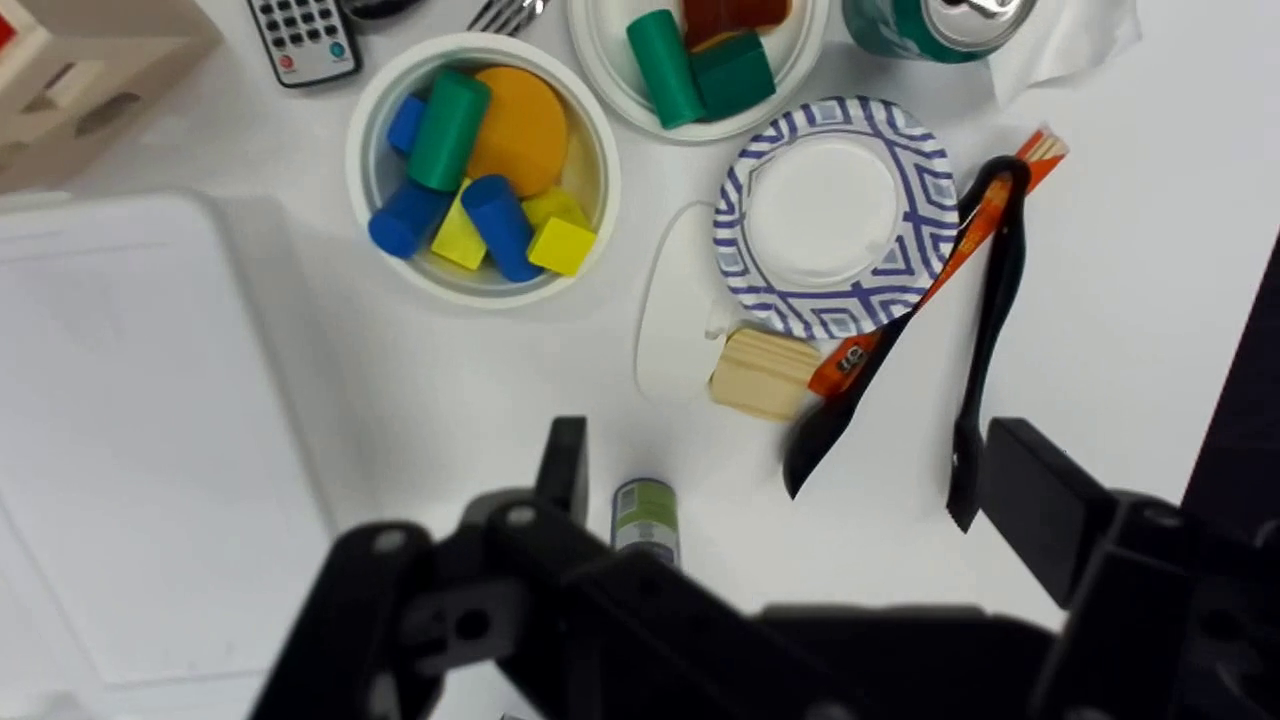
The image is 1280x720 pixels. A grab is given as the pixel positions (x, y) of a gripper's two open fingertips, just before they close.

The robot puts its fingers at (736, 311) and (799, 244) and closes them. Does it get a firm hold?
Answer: Yes

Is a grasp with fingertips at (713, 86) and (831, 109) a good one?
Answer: No

